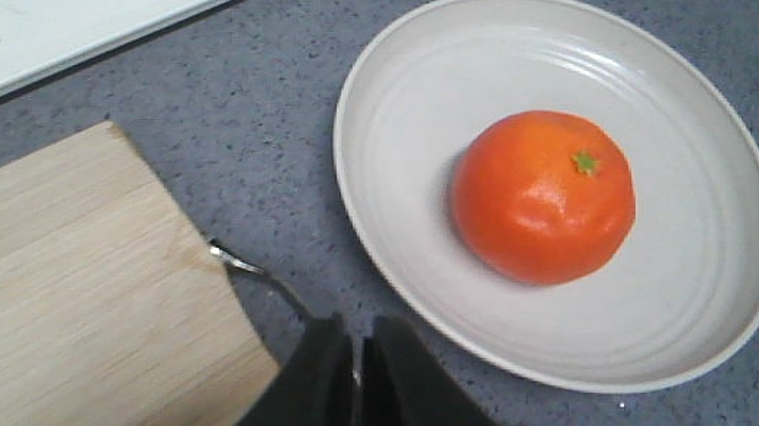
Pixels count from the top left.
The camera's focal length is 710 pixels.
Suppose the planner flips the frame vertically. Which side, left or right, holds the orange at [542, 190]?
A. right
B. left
A. right
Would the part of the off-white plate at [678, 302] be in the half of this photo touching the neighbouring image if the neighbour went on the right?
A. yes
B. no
A. yes
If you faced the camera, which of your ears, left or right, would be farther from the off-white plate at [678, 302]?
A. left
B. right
B. right
